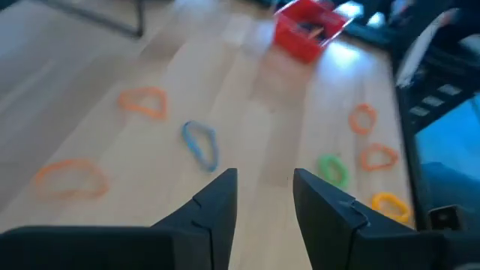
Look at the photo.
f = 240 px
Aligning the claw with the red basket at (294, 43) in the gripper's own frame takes 3.4 inches to the right and 2.6 inches up.
